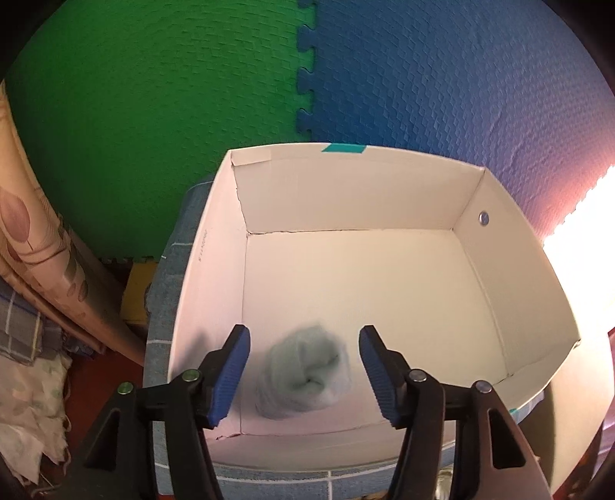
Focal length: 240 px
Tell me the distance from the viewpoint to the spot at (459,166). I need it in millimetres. About 212 millimetres.
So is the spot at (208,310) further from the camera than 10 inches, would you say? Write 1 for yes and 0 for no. 0
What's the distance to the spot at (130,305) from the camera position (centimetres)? About 47.9 centimetres.
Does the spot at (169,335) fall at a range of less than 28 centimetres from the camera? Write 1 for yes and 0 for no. 1
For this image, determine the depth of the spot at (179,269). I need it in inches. About 9.8 inches.
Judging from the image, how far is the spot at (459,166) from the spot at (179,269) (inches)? About 13.7 inches.
